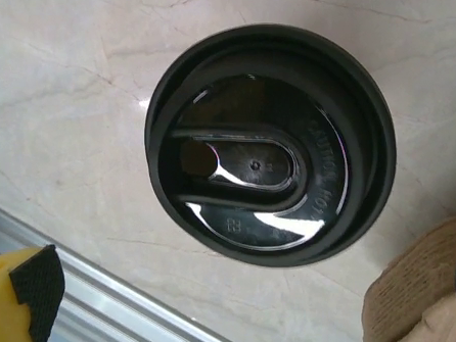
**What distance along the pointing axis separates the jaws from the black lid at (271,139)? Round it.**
Estimated 0.04 metres.

